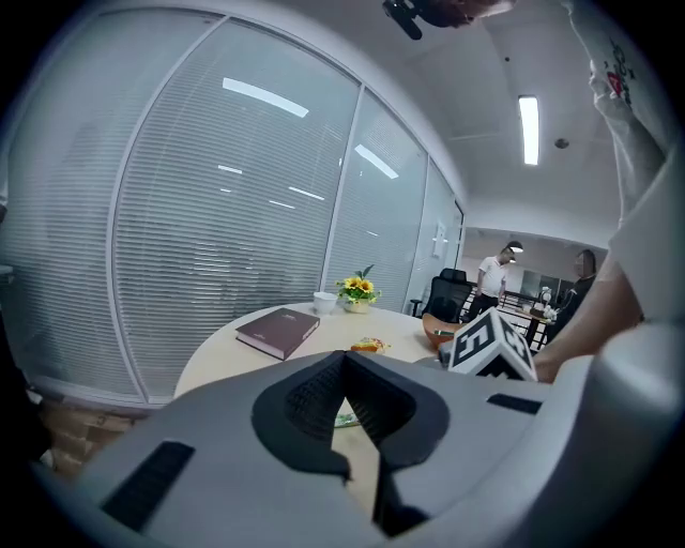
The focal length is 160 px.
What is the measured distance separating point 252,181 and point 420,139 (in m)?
1.707

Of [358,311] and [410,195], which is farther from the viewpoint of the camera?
[410,195]

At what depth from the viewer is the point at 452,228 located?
2329 mm

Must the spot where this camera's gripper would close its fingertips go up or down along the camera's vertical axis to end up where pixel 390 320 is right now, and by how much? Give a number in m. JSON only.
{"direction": "down", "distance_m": 0.175}

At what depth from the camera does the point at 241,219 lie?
2.137 feet

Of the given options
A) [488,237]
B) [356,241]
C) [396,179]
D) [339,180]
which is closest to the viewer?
[339,180]

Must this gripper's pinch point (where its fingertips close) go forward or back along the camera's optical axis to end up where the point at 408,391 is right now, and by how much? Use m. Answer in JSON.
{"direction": "back", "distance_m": 0.051}

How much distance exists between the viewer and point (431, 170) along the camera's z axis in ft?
5.208

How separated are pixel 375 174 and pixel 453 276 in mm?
1552

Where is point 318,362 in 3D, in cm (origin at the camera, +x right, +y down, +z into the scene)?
(-1.4, 5.5, 9.1)

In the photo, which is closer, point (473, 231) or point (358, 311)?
point (358, 311)

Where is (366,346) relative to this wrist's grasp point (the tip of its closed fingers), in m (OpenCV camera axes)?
(0.059, 0.147, 0.306)

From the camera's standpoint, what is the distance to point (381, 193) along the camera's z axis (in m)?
1.138

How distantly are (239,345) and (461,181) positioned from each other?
3.576 metres

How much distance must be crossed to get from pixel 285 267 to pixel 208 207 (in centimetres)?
46.6

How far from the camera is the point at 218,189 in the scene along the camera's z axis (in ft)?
1.837

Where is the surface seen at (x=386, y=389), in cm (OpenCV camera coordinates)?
(2.2, 5.7, 6.8)

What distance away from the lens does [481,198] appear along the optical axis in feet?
8.159

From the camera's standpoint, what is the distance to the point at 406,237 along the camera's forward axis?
1.448m

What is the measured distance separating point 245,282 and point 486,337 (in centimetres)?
85.1

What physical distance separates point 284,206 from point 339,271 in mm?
515

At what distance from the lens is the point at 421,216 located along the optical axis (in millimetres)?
1572

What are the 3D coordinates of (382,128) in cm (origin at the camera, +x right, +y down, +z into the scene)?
(32.6, -115.6, 102.0)

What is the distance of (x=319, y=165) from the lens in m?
0.816

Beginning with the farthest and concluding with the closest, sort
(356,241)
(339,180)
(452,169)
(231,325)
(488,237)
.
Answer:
(488,237)
(452,169)
(356,241)
(339,180)
(231,325)

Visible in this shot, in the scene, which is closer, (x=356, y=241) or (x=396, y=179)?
(x=356, y=241)

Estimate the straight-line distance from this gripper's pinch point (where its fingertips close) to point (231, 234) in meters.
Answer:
0.766
